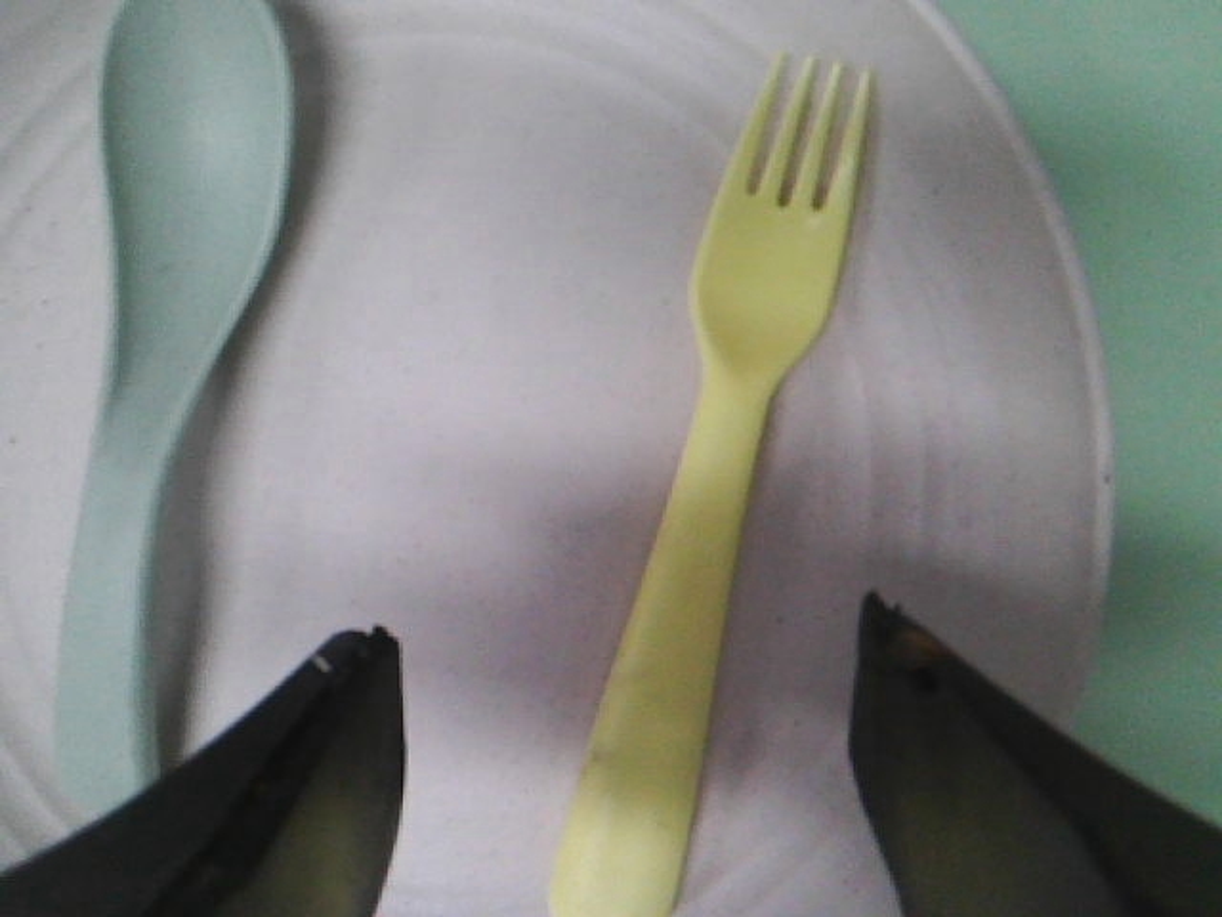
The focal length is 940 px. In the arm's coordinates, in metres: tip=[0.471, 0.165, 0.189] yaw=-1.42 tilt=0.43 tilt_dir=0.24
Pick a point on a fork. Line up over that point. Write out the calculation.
Fork: pixel (716, 505)
Going straight down, the gripper lands at: (638, 633)
Error right in the picture ~ 0.014 m
Error up in the picture ~ 0.022 m
Picture right, in the arm's axes = (cos(yaw), sin(yaw)) = (cos(-1.42), sin(-1.42)) = (0.150, -0.989)
Picture up, in the arm's axes = (-sin(yaw), cos(yaw)) = (0.989, 0.150)
Move = error right * picture right + error up * picture up = 0.014 * (0.150, -0.989) + 0.022 * (0.989, 0.150) = (0.024, -0.011) m
Goal = tip + move = (0.471, 0.165) + (0.024, -0.011) = (0.495, 0.154) m
Length of the move = sqrt(0.024**2 + (-0.011)**2) = 0.026 m
Already lined up (within 0.02 m)? 0.026 >= 0.02, so no
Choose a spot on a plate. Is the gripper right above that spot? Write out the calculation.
Plate: pixel (461, 383)
Going straight down, the gripper lands at: (638, 633)
Error right in the picture ~ -0.033 m
Error up in the picture ~ 0.047 m
Picture right, in the arm's axes = (cos(yaw), sin(yaw)) = (cos(-1.42), sin(-1.42)) = (0.150, -0.989)
Picture up, in the arm's axes = (-sin(yaw), cos(yaw)) = (0.989, 0.150)
Move = error right * picture right + error up * picture up = -0.033 * (0.150, -0.989) + 0.047 * (0.989, 0.150) = (0.042, 0.040) m
Goal = tip + move = (0.471, 0.165) + (0.042, 0.040) = (0.513, 0.205) m
Length of the move = sqrt(0.042**2 + 0.040**2) = 0.058 m
Lined up (within 0.02 m)? 0.058 >= 0.02, so no
